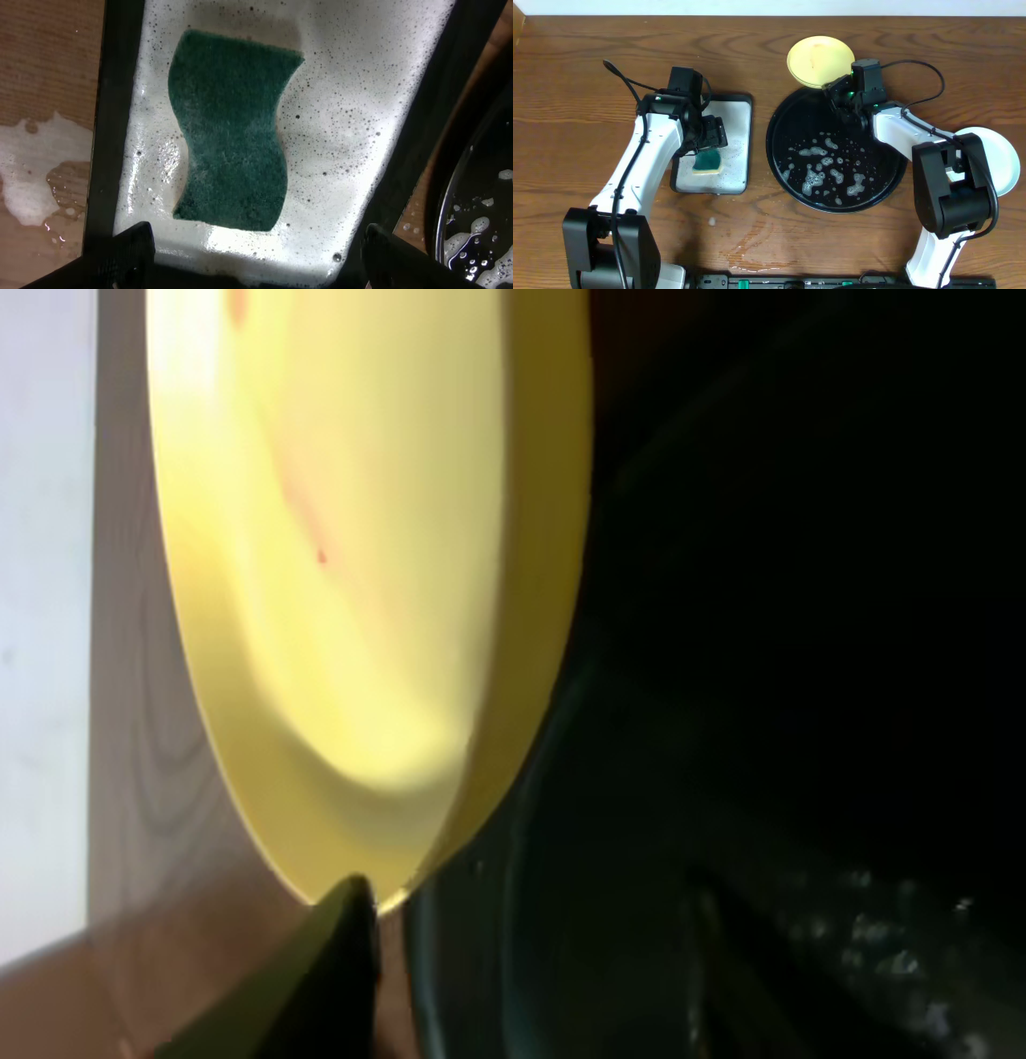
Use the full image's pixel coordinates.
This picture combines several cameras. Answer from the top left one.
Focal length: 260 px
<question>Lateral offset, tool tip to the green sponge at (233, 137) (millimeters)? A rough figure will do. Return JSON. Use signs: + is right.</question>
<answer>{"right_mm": -16}</answer>
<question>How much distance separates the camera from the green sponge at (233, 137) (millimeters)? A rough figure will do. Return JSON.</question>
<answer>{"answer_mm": 170}</answer>
